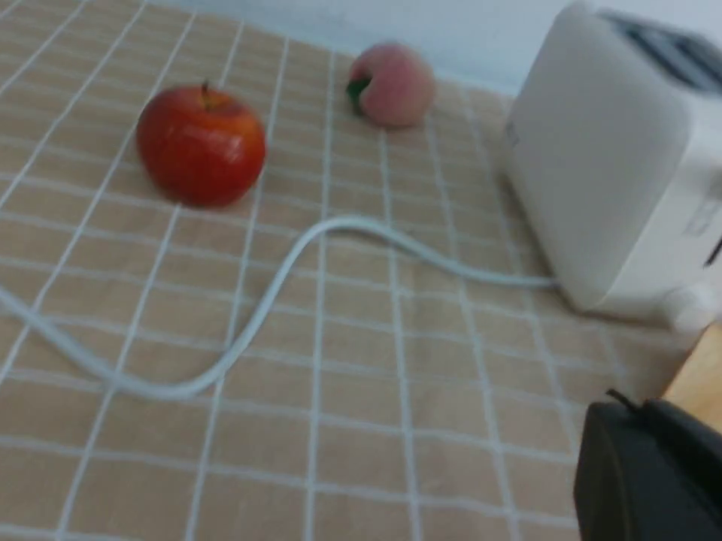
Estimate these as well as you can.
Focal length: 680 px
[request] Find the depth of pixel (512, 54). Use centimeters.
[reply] 76.4 cm
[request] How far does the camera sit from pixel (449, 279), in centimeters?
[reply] 47.5 cm
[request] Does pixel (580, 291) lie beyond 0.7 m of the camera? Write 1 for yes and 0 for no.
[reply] 0
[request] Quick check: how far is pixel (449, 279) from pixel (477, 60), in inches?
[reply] 15.2 in
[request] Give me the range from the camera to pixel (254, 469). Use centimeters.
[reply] 30.5 cm
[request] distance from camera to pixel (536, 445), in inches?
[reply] 15.0 in
